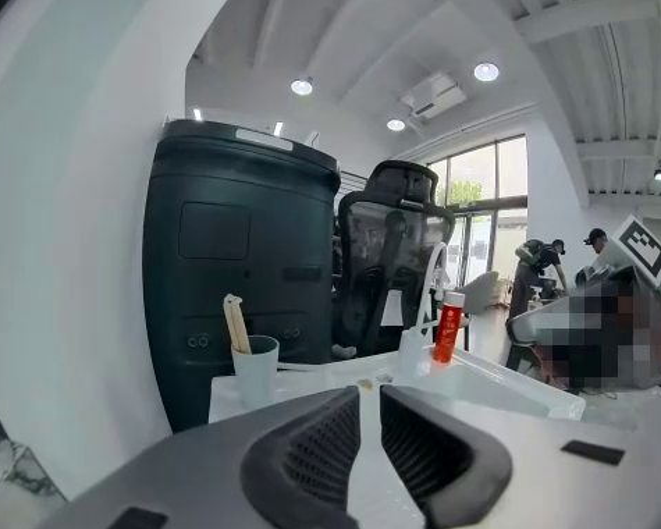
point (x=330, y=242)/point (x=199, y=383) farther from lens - Point (x=330, y=242)
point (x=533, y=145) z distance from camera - 297 cm
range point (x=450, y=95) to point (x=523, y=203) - 324 cm
